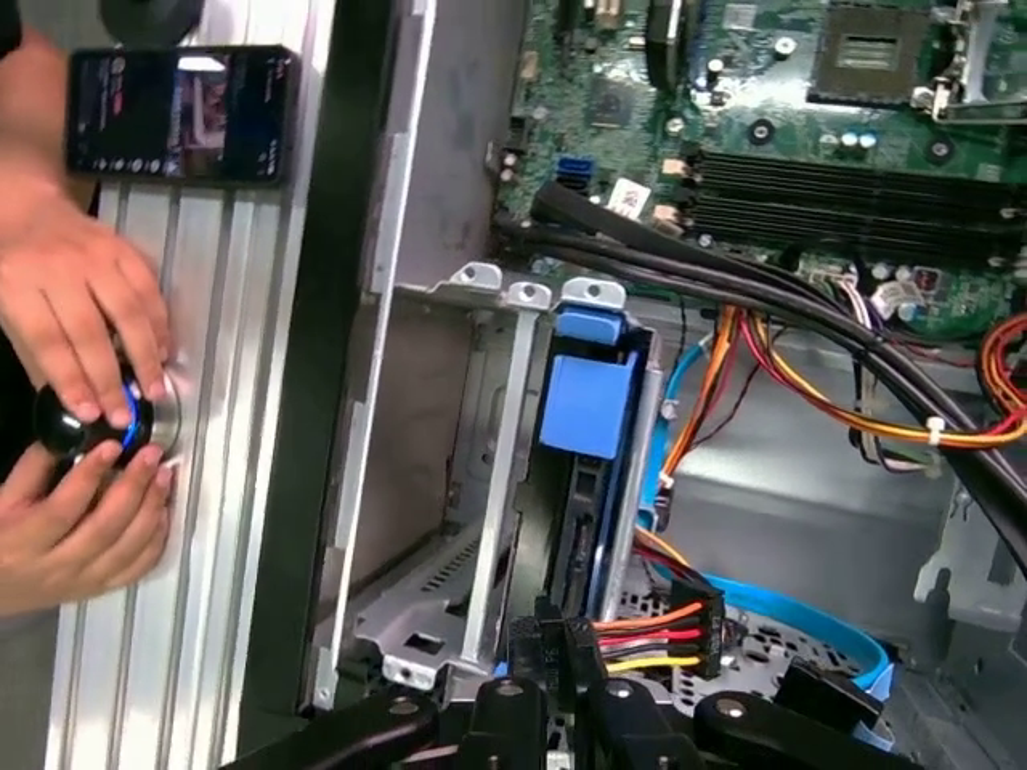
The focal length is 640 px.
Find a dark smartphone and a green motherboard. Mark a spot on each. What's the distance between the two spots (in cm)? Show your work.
Dark smartphone: pixel (190, 116), depth ≈ 37.3 cm
Green motherboard: pixel (793, 97), depth ≈ 28.7 cm
Difference in the image plane ≈ 32.1 cm
Depth difference = 37.3 - 28.7 = 8.6 cm
Total distance = sqrt(difference in the image plane^2 + depth difference^2) = sqrt(32.1^2 + 8.6^2) = 33.2 cm
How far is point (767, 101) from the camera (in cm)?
29.0
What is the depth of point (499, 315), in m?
0.340
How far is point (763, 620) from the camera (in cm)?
31.4
